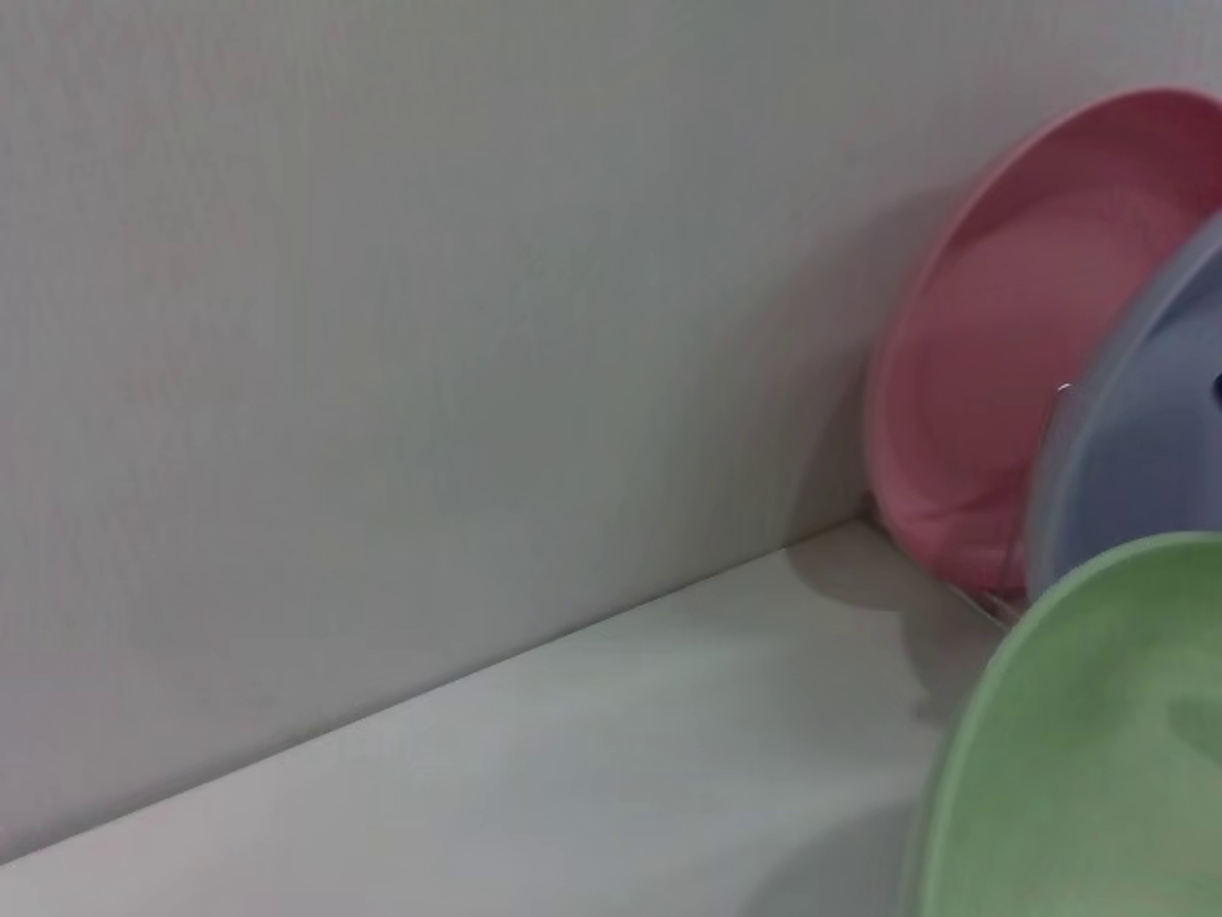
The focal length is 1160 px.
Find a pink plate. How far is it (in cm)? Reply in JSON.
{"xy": [1072, 224], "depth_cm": 45.1}
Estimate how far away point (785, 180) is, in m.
0.406
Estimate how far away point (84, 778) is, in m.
0.411
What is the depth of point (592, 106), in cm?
35.5
